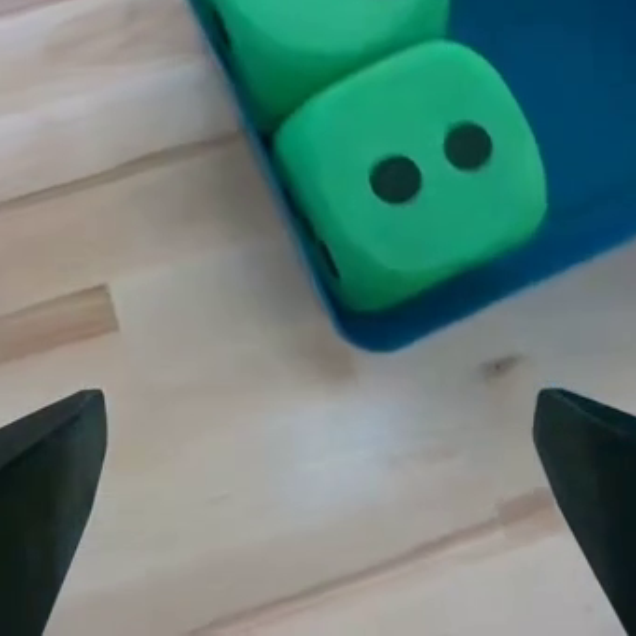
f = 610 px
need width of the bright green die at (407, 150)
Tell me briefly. The width of the bright green die at (407, 150) is 81 millimetres.
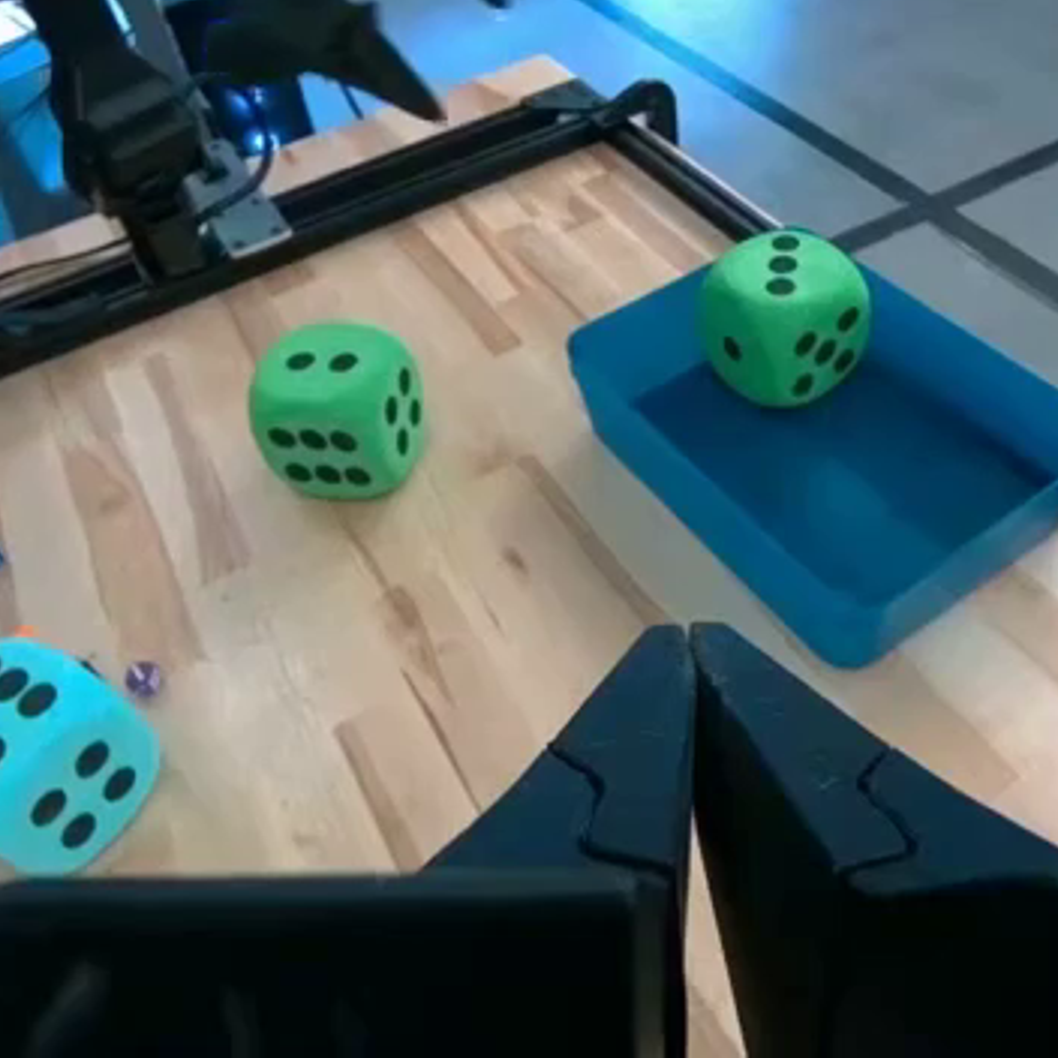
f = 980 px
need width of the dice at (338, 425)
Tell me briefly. The width of the dice at (338, 425) is 100 millimetres.
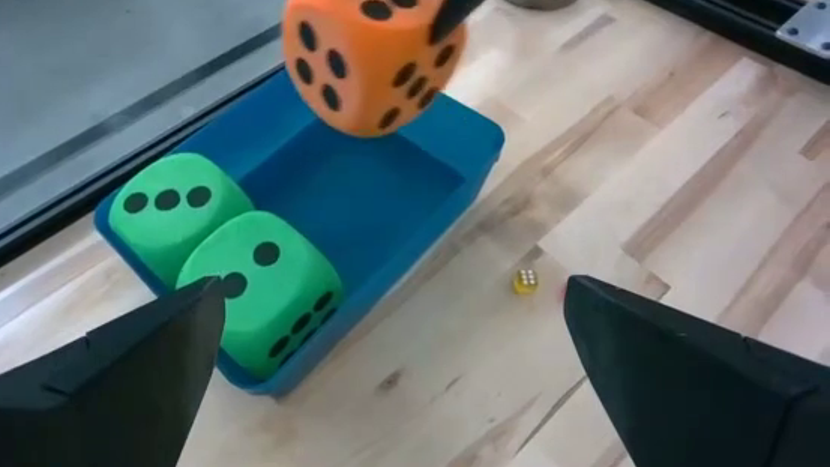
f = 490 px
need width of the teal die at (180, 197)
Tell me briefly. The width of the teal die at (180, 197) is 77 millimetres.
